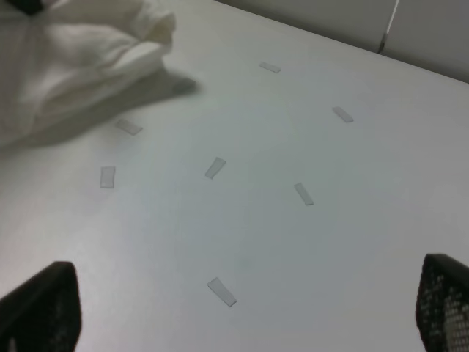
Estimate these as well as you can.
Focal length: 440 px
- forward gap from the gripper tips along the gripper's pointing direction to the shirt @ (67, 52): 33.6 cm
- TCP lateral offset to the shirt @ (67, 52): 16.0 cm left
